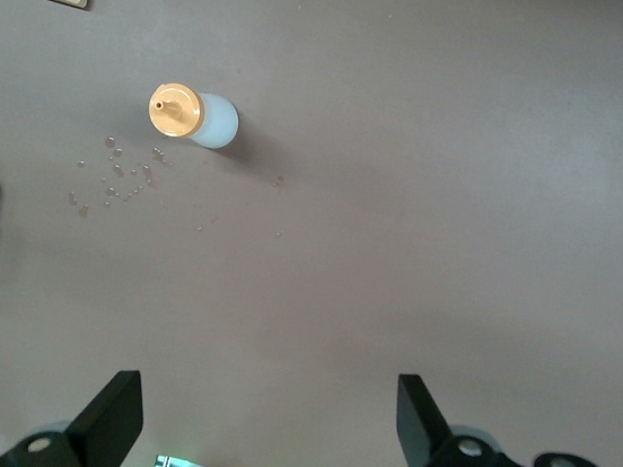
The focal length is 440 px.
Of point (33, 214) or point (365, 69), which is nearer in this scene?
point (365, 69)

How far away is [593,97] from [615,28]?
8.8 centimetres

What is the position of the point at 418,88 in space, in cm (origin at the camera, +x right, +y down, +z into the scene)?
(14.2, -19.4, 58.0)

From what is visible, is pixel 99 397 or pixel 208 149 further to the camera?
pixel 208 149

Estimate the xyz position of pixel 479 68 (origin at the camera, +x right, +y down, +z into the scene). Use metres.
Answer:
(0.221, -0.219, 0.574)

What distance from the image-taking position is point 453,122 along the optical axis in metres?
0.587

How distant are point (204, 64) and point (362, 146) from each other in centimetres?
24.1

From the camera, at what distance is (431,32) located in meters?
0.568

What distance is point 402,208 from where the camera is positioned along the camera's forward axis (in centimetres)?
60.8

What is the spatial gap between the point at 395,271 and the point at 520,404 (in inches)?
10.88

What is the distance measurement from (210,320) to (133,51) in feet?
1.291

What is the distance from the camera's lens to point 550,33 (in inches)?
22.23

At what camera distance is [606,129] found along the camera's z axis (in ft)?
1.913

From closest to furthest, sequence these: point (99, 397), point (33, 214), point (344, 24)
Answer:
point (99, 397) < point (344, 24) < point (33, 214)

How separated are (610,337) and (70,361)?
2.615ft

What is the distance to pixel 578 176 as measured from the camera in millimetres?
595

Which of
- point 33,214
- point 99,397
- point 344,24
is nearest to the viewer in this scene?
point 99,397

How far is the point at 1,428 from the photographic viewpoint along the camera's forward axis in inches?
26.83

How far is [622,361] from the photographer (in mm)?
636

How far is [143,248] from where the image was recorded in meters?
0.627

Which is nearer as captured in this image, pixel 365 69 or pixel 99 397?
pixel 99 397

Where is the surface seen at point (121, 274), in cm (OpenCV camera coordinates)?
(-27.9, 6.0, 63.5)

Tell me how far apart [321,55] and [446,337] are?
17.03 inches
